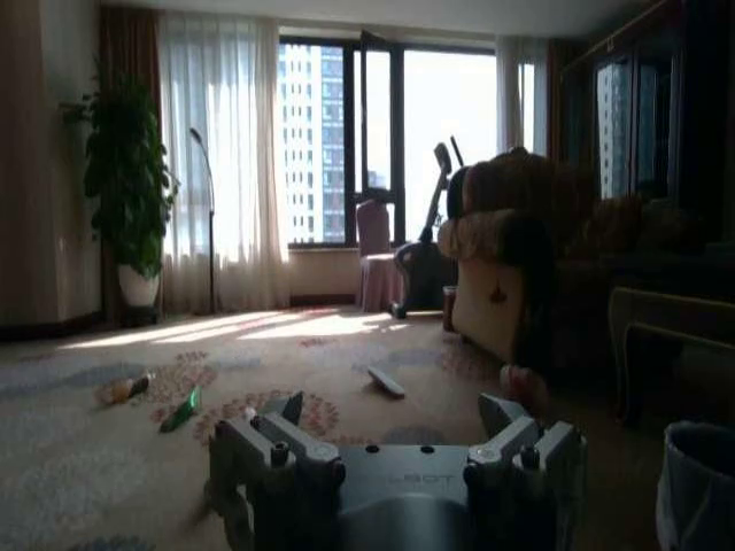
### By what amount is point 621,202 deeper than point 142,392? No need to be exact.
1 ft

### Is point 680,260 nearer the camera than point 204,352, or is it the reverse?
point 680,260

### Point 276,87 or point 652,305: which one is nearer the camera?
point 652,305

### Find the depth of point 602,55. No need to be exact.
12 ft

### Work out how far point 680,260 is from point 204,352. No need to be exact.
8 ft

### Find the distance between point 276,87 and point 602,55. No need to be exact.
11 ft

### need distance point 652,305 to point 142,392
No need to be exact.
7 ft

